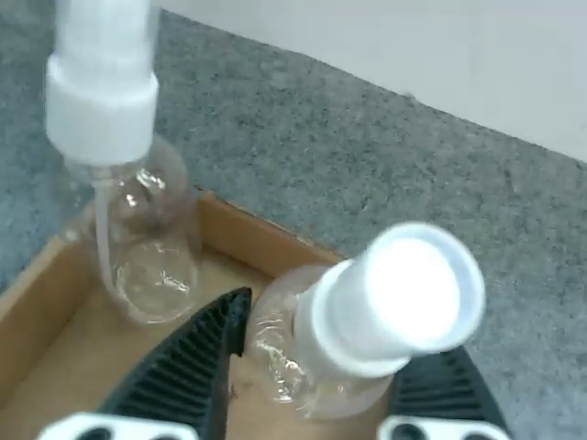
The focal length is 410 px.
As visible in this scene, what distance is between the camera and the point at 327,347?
0.268ft

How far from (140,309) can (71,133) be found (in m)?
0.10

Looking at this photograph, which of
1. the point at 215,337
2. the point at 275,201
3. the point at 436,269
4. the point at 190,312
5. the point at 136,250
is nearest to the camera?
the point at 436,269

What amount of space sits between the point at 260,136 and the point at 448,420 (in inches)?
7.67

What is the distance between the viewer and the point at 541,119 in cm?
26.5

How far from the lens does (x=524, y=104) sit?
0.26 m

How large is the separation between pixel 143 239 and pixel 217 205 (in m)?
0.05

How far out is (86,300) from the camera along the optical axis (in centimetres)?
18.3

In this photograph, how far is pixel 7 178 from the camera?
205 mm

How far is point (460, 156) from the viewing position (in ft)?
0.86

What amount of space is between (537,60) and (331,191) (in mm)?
140

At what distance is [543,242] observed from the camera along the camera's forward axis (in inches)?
9.54

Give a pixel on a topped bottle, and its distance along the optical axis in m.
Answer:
(390, 303), 0.066 m

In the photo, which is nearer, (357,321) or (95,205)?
(357,321)

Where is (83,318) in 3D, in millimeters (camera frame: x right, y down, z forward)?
(-95, 43, 180)

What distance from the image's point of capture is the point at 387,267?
6.9cm

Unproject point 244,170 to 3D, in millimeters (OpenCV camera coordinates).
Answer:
(-33, -28, 231)

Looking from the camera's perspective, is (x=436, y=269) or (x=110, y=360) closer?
(x=436, y=269)
